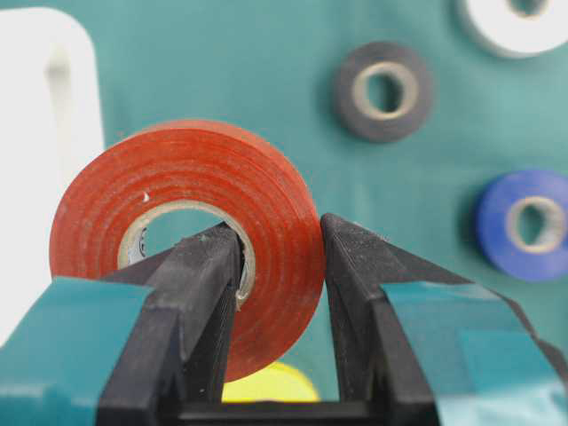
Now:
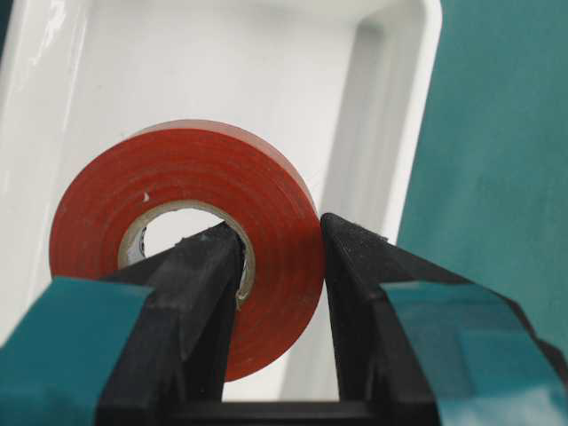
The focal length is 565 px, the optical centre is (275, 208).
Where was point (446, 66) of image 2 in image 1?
[137, 83]
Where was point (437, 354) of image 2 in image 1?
on the gripper
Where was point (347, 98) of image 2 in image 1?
[59, 135]
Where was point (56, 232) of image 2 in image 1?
moved
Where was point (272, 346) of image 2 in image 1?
moved
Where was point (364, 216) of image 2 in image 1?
hidden
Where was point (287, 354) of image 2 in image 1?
hidden
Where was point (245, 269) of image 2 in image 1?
moved
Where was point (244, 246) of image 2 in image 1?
moved
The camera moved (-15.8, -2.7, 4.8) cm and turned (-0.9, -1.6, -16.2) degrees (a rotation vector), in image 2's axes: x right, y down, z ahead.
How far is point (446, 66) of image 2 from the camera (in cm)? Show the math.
Match in image 1: (137, 83)
Lens distortion: small
Without the rotation = (137, 83) rotated by (0.9, 1.6, 16.2) degrees = (194, 43)
Disparity in x = 194 - 446 = -252 px
Pixels from centre = 194 - 275 = -81 px
Depth = (focal length * move right - pixels from centre * move ahead) / disparity = (565 * (-15.8) - (-81) * 4.8) / (-252) = (-8927 - (-388.8)) / (-252) = -8538.2 / (-252) = 33.9 cm
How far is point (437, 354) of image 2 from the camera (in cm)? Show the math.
Match in image 1: it moves with the camera, so can't triangulate
Depth ~ 7.7 cm
